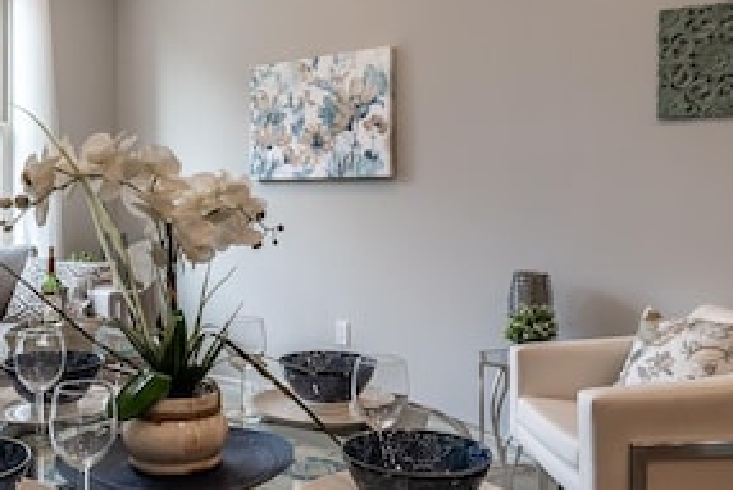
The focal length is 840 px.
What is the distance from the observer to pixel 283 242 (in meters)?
4.29

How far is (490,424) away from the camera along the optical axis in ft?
11.4

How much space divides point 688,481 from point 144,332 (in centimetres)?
165

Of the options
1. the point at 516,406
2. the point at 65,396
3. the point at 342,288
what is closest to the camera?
the point at 65,396

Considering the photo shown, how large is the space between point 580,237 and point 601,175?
0.25m

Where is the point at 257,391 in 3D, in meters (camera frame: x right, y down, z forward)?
(-0.26, 0.34, 1.93)

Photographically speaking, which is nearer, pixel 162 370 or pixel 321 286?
pixel 162 370

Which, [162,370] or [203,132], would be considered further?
[203,132]

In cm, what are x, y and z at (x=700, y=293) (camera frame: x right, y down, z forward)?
(114, 17, 309)

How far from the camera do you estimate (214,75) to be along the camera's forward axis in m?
4.55

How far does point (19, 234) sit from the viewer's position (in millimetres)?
4789

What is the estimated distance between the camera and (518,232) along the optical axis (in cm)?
350

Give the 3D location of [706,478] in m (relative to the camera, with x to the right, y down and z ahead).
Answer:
(0.89, 0.62, 2.38)

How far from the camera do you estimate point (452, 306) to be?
3687 millimetres

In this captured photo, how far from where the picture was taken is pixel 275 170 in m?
4.24

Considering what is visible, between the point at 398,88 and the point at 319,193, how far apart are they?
67cm

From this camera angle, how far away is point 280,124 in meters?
4.21

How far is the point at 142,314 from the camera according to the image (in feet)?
4.50

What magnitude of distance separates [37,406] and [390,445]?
722mm

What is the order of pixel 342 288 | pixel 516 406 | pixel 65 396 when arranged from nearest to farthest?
1. pixel 65 396
2. pixel 516 406
3. pixel 342 288

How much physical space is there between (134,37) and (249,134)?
121 cm

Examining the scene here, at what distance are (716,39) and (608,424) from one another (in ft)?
4.83

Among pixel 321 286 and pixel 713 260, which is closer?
pixel 713 260
